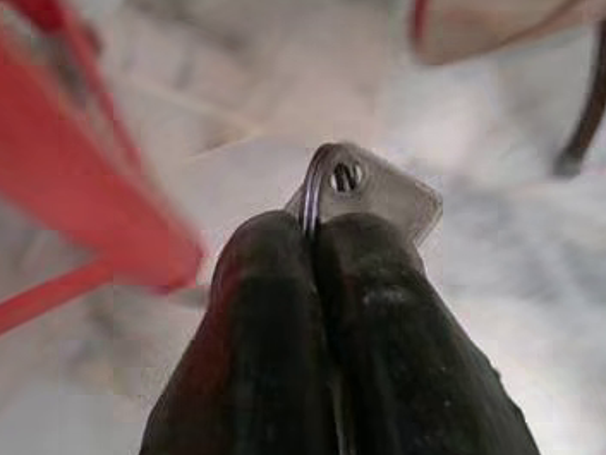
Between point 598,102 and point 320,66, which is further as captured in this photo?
point 320,66

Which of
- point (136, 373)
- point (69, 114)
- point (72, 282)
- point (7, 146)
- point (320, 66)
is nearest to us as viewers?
point (7, 146)

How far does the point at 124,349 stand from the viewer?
704 millimetres

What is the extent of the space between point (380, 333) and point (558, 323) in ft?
2.251

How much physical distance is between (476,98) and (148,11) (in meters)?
0.397

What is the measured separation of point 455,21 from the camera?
1.434 feet

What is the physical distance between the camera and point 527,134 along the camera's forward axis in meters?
0.752

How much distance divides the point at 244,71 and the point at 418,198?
2.285 ft

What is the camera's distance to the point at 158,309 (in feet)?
2.336

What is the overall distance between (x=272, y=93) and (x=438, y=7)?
38.7 centimetres

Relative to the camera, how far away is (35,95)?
0.392m

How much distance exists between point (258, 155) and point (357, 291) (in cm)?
70.1

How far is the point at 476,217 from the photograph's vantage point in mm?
728

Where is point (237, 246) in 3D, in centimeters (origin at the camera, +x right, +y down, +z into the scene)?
(-0.8, 0.2, 8.2)

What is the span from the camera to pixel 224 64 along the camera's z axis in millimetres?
792

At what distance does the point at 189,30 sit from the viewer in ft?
2.627

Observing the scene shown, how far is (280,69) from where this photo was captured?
0.791m

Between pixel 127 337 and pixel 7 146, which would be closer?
pixel 7 146

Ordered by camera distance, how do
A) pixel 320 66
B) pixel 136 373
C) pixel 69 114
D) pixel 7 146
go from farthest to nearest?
pixel 320 66 > pixel 136 373 > pixel 69 114 > pixel 7 146

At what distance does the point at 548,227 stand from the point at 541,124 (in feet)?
0.386

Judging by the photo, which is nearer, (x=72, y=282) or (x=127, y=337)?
(x=72, y=282)

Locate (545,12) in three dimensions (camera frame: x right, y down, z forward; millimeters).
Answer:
(164, -146, 464)

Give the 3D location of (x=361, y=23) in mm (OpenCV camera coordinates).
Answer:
(68, -241, 802)
